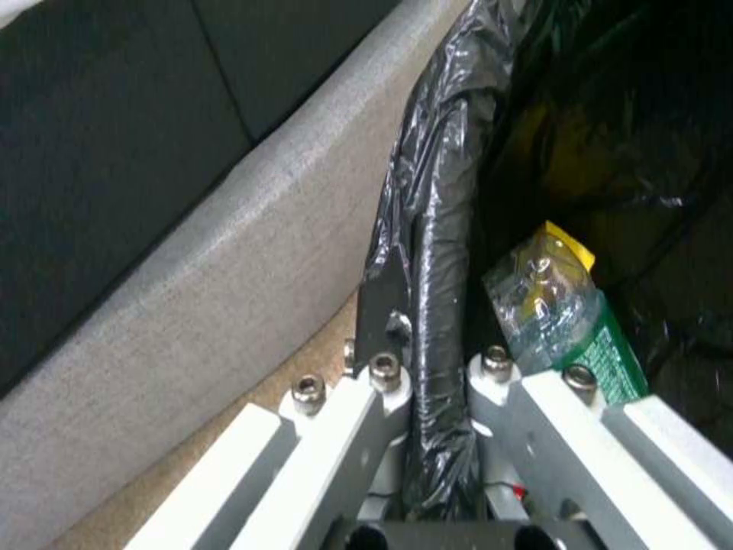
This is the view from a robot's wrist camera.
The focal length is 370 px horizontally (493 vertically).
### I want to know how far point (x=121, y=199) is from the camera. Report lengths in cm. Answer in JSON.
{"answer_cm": 25.1}

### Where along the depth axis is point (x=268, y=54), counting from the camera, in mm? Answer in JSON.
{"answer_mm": 294}

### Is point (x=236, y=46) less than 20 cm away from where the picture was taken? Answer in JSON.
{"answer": false}

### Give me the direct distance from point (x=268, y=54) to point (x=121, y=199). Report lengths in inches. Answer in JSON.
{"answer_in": 5.4}

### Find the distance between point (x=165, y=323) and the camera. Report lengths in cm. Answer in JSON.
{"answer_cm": 30.2}

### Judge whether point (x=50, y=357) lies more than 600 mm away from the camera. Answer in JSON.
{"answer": false}

